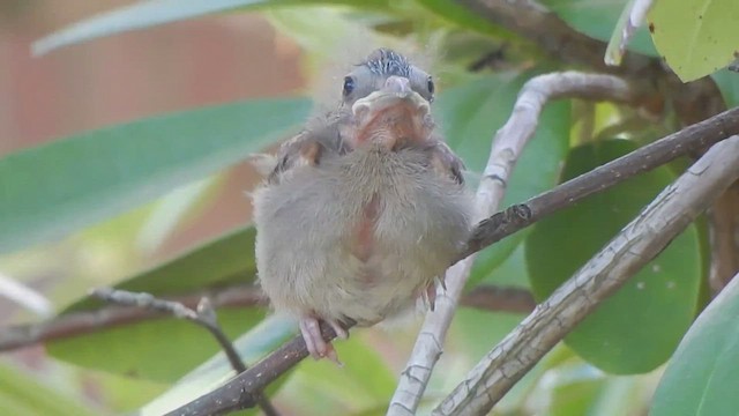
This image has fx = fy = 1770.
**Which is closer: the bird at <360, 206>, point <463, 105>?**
bird at <360, 206>

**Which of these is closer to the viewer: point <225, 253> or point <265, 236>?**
point <265, 236>

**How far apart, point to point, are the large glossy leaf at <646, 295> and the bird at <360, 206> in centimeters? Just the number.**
10.1

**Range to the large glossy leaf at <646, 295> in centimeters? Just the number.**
45.3

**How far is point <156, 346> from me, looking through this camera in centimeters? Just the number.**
51.3

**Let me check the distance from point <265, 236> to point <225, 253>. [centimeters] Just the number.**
8.6

